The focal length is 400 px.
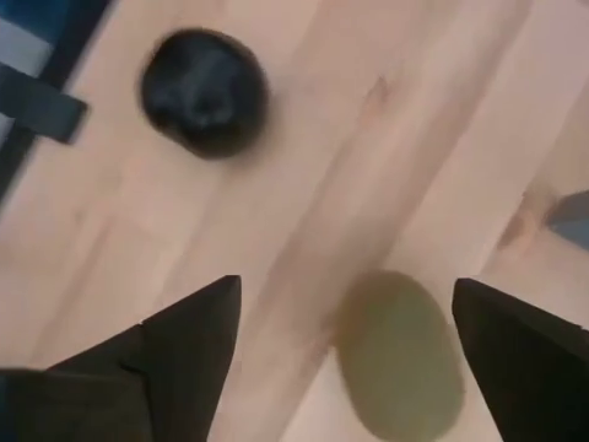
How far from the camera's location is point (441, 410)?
7.44 inches

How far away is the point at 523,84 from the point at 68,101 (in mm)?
237

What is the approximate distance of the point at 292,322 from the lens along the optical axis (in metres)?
0.202

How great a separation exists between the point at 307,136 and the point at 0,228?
17.7cm

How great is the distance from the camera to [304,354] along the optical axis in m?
0.200

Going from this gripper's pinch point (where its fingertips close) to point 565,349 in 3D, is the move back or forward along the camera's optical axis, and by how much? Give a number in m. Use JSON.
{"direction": "back", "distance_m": 0.045}

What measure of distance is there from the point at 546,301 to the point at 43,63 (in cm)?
29.5

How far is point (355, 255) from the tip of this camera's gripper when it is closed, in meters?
0.092

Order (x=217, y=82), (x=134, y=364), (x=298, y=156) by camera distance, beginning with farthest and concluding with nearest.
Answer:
(x=298, y=156)
(x=217, y=82)
(x=134, y=364)

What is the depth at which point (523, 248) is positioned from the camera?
0.615 ft

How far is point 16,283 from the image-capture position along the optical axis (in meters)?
0.225

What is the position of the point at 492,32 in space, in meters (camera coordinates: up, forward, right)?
(0.096, 0.196, 0.101)

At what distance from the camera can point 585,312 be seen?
182 mm

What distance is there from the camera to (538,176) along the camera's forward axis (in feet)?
0.620

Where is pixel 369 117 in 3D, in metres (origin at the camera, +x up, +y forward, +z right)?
(0.053, 0.202, 0.039)

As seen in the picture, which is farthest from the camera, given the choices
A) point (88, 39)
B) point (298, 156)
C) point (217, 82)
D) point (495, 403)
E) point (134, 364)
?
point (88, 39)

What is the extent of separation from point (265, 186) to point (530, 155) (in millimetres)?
134

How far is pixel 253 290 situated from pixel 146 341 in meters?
0.138

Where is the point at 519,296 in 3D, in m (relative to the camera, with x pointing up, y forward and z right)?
(-0.037, 0.187, 0.110)

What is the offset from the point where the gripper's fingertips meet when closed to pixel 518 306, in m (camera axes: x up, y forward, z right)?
(0.001, -0.026, 0.031)

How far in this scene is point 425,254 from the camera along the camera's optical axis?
7.65 inches

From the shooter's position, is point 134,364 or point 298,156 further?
point 298,156

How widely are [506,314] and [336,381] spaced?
0.135m

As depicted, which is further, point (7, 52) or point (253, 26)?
point (7, 52)

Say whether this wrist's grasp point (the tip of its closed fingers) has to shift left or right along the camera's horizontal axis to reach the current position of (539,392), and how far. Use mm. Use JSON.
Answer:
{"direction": "right", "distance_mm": 28}

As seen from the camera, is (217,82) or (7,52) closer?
(217,82)

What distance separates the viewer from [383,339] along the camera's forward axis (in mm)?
195
